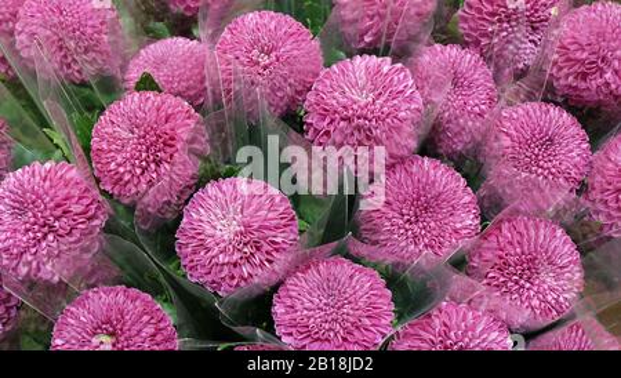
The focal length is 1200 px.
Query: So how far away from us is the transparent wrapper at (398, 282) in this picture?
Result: 96.7 cm
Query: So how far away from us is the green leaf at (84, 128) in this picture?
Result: 98.4 cm
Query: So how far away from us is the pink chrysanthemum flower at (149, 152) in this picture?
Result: 93.7 cm
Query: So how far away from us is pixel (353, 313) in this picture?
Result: 90.3 cm
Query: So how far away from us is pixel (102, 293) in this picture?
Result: 93.2 cm
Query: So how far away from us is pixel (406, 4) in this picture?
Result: 101.2 cm
